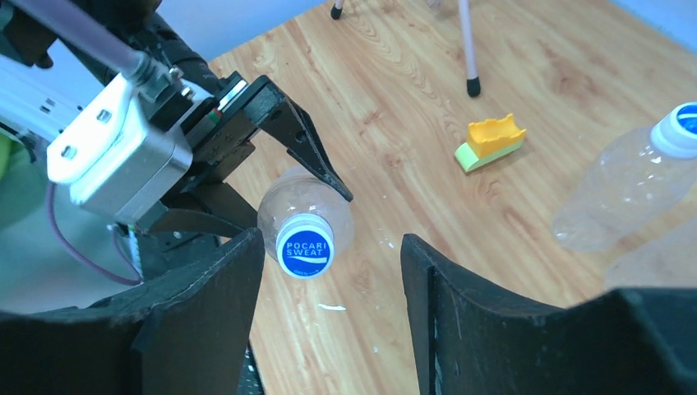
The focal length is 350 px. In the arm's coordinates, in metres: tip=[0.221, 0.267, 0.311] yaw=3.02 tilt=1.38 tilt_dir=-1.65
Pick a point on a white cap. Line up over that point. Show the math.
White cap: at (306, 234)
Where the gripper would land: (393, 332)
Offset right in the picture ≈ -0.019 m
Offset up in the picture ≈ 0.012 m
Picture right, in the arm's axes = (cos(yaw), sin(yaw)) = (cos(3.02), sin(3.02)) = (-0.993, 0.121)
Picture up, in the arm's axes = (-sin(yaw), cos(yaw)) = (-0.121, -0.993)
Move = offset right * picture right + offset up * picture up = -0.019 * (-0.993, 0.121) + 0.012 * (-0.121, -0.993) = (0.017, -0.014) m
Goal = tip + move = (0.221, 0.267) + (0.017, -0.014) = (0.238, 0.253) m
Length of the move = sqrt(0.017^2 + (-0.014)^2) = 0.022 m
Lined up before the move (within 0.02 m)? 0.022 >= 0.02, so no
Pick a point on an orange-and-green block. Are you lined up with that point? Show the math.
Orange-and-green block: at (495, 135)
Where the gripper would land: (393, 332)
Offset right in the picture ≈ 0.145 m
Offset up in the picture ≈ 0.217 m
Picture right, in the arm's axes = (cos(yaw), sin(yaw)) = (cos(3.02), sin(3.02)) = (-0.993, 0.121)
Picture up, in the arm's axes = (-sin(yaw), cos(yaw)) = (-0.121, -0.993)
Move = offset right * picture right + offset up * picture up = 0.145 * (-0.993, 0.121) + 0.217 * (-0.121, -0.993) = (-0.170, -0.198) m
Goal = tip + move = (0.221, 0.267) + (-0.170, -0.198) = (0.051, 0.069) m
Length of the move = sqrt((-0.170)^2 + (-0.198)^2) = 0.261 m
Lined up (within 0.02 m)? 0.261 >= 0.02, so no
